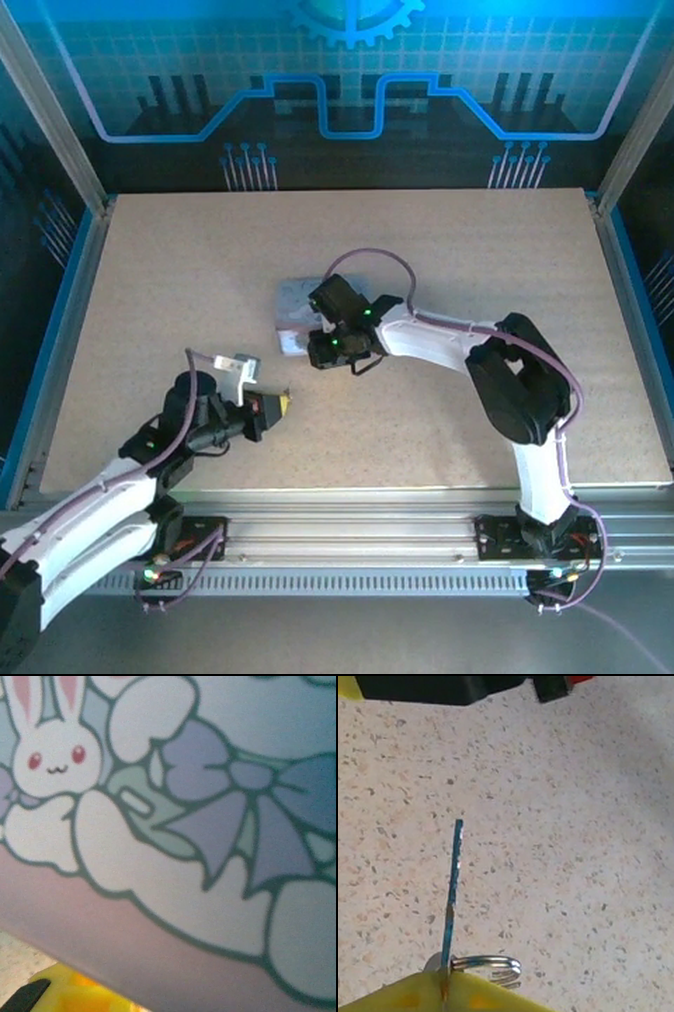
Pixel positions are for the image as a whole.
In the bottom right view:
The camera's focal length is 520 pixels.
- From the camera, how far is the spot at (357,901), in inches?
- approx. 8 in
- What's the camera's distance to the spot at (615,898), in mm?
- approx. 305 mm
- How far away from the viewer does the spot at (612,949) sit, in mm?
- approx. 287 mm
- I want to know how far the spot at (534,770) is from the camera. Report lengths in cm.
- approx. 30 cm
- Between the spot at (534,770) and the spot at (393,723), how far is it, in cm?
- approx. 9 cm
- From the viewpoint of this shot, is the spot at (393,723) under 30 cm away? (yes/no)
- yes
